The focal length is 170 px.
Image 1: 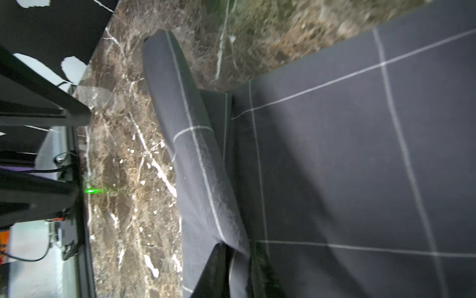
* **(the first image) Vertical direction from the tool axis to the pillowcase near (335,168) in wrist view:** up
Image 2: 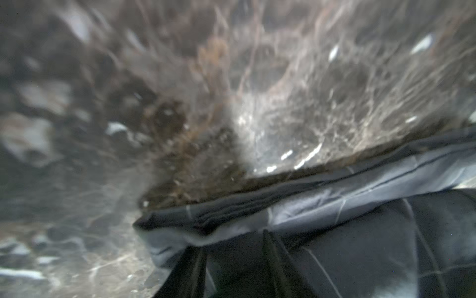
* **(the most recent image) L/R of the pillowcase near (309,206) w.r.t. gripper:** right
